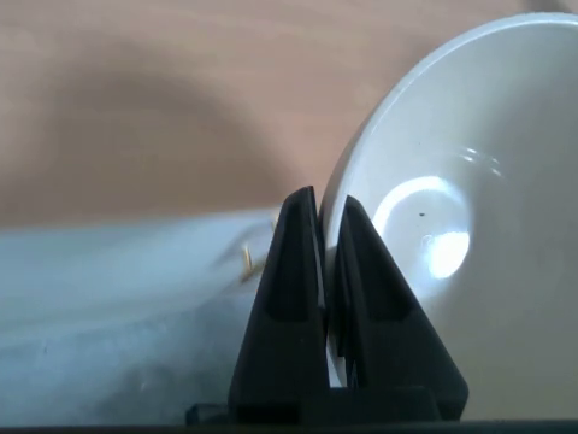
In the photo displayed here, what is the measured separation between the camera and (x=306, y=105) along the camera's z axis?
0.243 metres

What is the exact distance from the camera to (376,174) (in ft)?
0.500

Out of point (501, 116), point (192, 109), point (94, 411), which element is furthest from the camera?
point (94, 411)

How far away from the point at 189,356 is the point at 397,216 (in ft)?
2.703

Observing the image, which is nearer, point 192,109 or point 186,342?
point 192,109

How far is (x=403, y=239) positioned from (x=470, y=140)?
5.0cm

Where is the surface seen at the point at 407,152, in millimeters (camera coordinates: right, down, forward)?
(47, -26, 157)

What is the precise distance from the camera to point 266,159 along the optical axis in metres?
0.222

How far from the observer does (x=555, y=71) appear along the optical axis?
0.137 meters

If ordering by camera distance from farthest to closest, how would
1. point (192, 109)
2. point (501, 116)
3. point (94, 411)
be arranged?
point (94, 411) > point (192, 109) > point (501, 116)

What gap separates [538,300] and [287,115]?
6.30 inches

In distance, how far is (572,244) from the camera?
16.4 centimetres

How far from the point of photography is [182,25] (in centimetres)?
22.1

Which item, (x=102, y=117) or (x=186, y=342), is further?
(x=186, y=342)

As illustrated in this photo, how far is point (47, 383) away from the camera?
74.7 centimetres

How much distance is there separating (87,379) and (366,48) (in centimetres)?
81.0

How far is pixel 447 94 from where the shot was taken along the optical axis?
14.1 centimetres

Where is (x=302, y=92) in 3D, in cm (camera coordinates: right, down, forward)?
(0.8, -7.8, 24.6)

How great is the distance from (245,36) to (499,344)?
216 mm

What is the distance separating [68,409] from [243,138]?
0.787m

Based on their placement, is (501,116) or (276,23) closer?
(501,116)

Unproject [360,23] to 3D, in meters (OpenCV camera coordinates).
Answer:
(0.055, -0.151, 0.305)

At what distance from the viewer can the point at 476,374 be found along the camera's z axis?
0.158 meters
